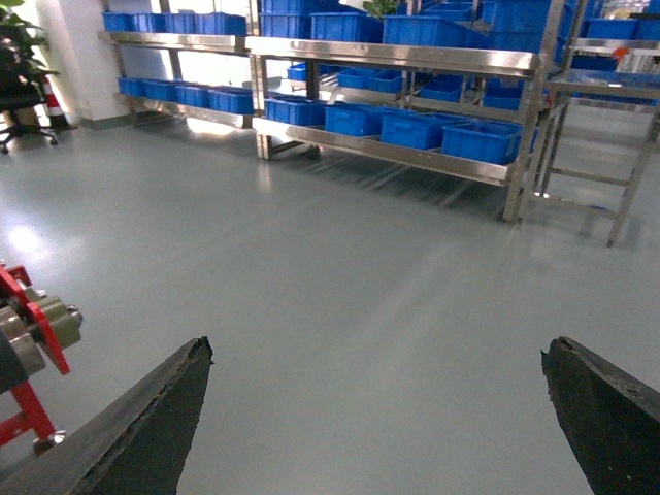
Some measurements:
Checking: how far is pixel (542,31) from my camera right now, in meters? Leave out the unit. 2.21
Depth of pixel (501,43) from the viewer, in meters? Leave out the unit. 2.35
If I'm looking through this camera, how far away is pixel (457,143), in meters? Leave out the unit. 2.29
Pixel (431,47) or pixel (264,17): which one is nearer the camera? pixel (431,47)
From this vantage point, how far off is pixel (182,401), in meters? Leave out the unit. 0.08
What's the camera depth reading for pixel (178,440), in meters? Leave out the unit. 0.08
Quick check: how far is pixel (178,440) from pixel (431,47), in meters? Leave out the unit. 2.38
